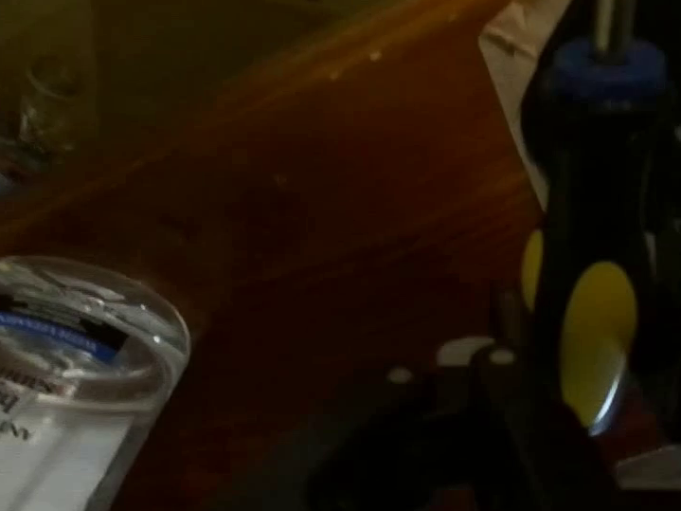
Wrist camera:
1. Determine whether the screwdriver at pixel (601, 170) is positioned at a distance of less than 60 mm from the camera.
no
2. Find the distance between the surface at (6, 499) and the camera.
roughly 22.7 cm
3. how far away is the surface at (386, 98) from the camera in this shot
roughly 28.2 cm
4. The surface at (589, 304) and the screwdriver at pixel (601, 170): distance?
roughly 3.0 cm
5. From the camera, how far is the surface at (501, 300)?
roughly 15.0 cm
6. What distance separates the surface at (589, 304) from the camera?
roughly 14.4 cm
